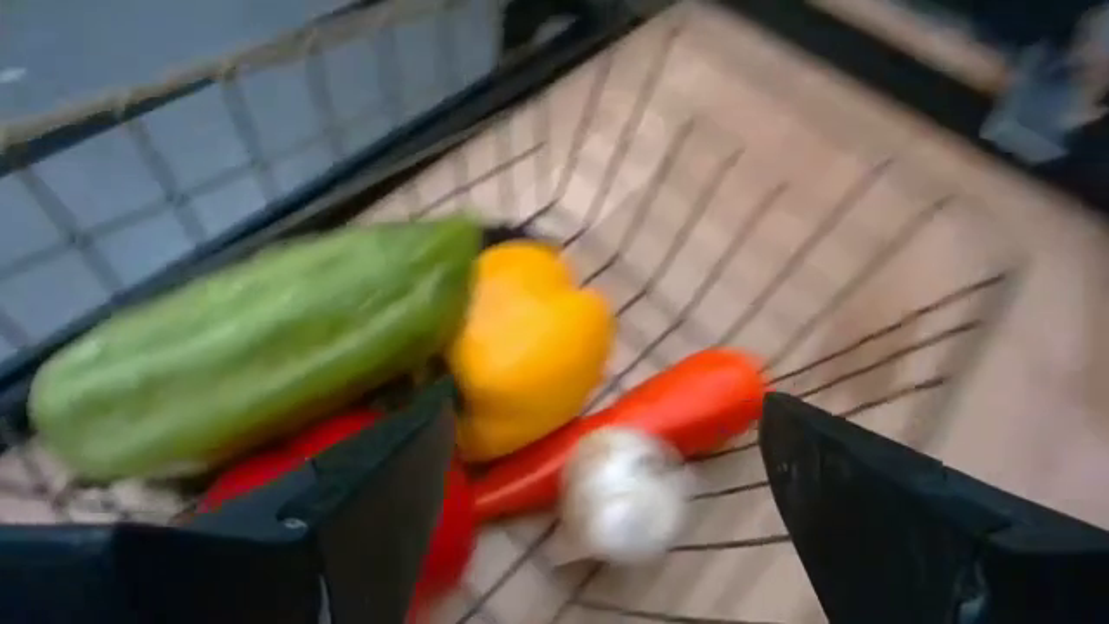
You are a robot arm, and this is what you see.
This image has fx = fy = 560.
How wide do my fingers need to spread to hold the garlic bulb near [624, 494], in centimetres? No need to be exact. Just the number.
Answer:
5
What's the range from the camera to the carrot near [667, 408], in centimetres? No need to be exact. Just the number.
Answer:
24
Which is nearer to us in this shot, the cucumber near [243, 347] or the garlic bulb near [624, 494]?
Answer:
cucumber
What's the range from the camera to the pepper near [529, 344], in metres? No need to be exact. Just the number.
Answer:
0.21
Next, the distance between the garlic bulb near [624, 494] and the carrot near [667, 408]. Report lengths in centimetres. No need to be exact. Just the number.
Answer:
5
